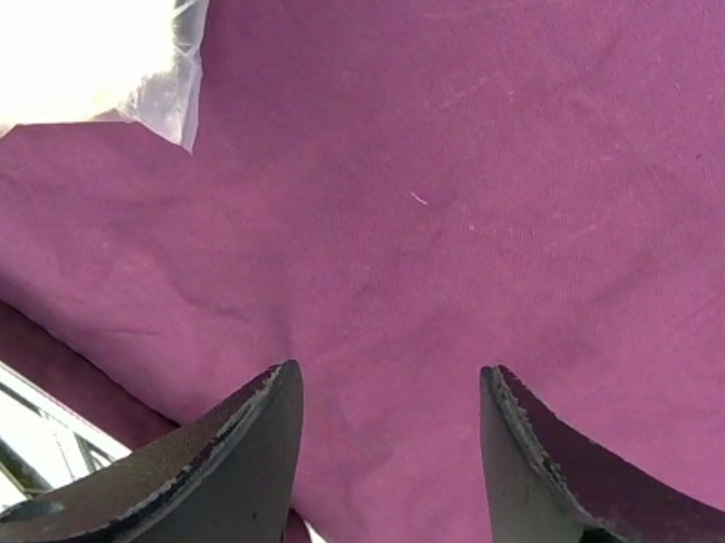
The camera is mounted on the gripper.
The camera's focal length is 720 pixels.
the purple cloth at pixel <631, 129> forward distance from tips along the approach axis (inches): 5
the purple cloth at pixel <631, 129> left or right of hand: right
